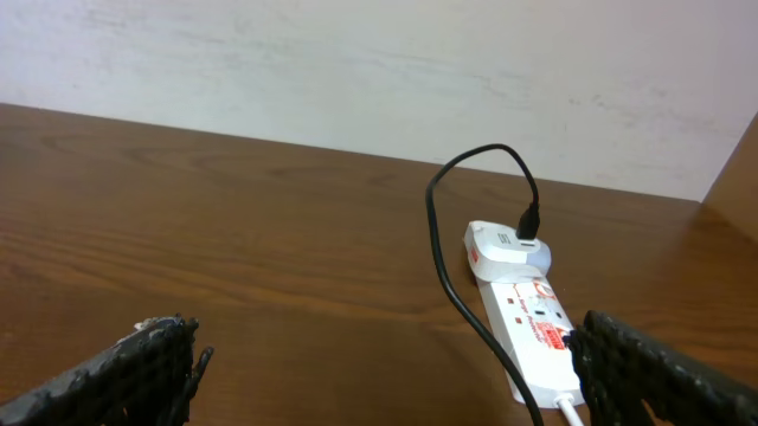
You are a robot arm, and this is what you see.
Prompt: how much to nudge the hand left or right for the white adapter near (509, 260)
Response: That's 116 millimeters to the right.

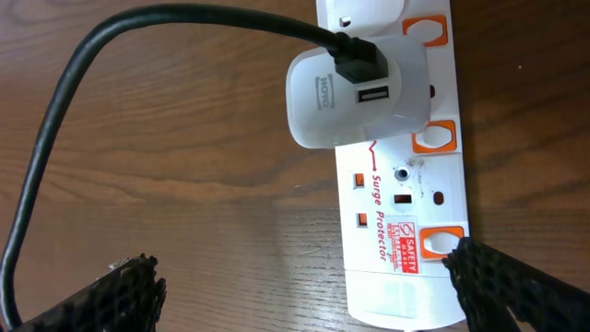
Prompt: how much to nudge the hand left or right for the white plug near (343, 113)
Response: That's 23 millimeters to the right.

